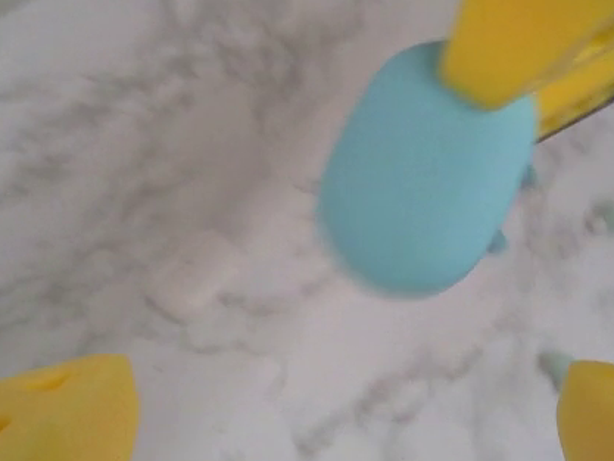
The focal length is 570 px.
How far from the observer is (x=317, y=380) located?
343mm

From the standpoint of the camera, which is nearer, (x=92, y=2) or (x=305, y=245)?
(x=305, y=245)

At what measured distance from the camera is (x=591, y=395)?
75 millimetres

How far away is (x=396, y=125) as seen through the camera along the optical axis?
0.402 ft

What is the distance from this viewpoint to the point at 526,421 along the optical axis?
0.328m

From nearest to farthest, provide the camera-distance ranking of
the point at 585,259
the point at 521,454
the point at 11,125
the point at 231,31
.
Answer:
the point at 521,454, the point at 585,259, the point at 11,125, the point at 231,31

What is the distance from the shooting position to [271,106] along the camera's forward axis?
18.24 inches

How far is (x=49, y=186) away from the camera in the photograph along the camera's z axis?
418 millimetres

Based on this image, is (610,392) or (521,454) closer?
(610,392)

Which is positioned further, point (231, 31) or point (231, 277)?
point (231, 31)

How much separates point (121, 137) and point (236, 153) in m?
0.089

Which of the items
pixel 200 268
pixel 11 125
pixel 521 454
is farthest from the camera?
pixel 11 125

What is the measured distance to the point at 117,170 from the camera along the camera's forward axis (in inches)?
16.78

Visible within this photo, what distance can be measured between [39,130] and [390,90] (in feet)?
1.295

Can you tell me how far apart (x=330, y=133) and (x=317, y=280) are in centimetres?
13.0

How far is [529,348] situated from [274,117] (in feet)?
0.835

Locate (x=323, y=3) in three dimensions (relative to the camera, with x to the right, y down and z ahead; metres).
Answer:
(0.015, -0.215, 0.537)

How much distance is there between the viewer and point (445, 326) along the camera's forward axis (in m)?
0.361

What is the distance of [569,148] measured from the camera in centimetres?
44.2

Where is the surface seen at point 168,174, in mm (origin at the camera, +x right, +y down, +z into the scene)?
(-101, -41, 425)

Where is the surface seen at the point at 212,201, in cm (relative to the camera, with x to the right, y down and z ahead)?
(-6.6, -2.1, 41.2)

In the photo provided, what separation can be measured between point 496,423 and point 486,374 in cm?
2.9

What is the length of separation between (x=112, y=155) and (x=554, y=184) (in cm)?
33.3
